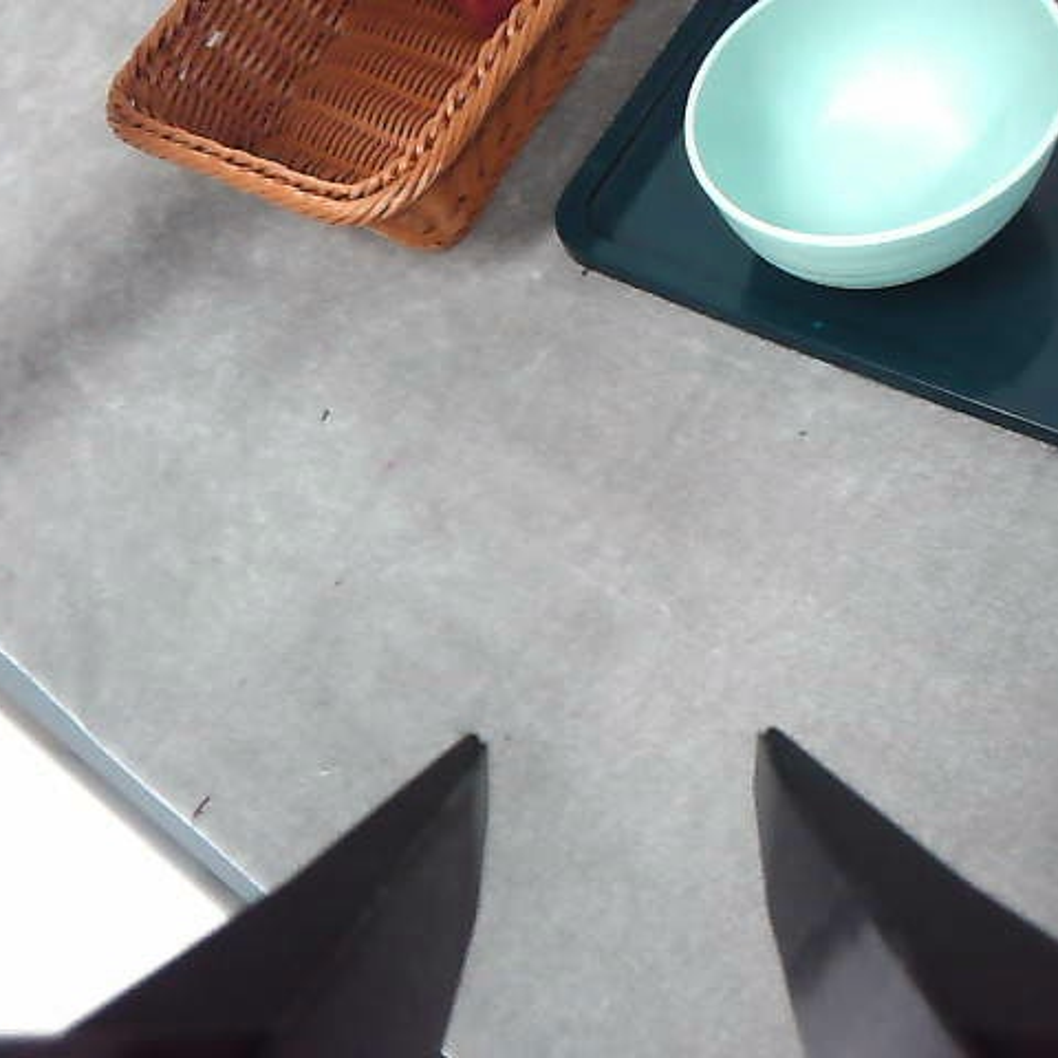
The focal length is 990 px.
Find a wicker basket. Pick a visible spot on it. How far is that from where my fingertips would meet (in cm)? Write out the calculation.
Where the fingertips would meet: pixel (624, 764), depth ≈ 12.3 cm
Wicker basket: pixel (375, 115), depth ≈ 46.6 cm
Forward = object depth - fingertip depth = 46.6 - 12.3 = 34.3 cm
Right of the fingertips ≈ -11.3 cm
Down from the fingertips ≈ -22.1 cm
Straight-line distance = √(forward² + right² + down²) = √(34.3² + (-11.3)² + (-22.1)²) = 42.3 cm
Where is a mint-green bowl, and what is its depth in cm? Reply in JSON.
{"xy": [867, 137], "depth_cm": 37.1}
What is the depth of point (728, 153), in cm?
34.5
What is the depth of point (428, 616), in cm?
36.1
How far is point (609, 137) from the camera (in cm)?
42.3
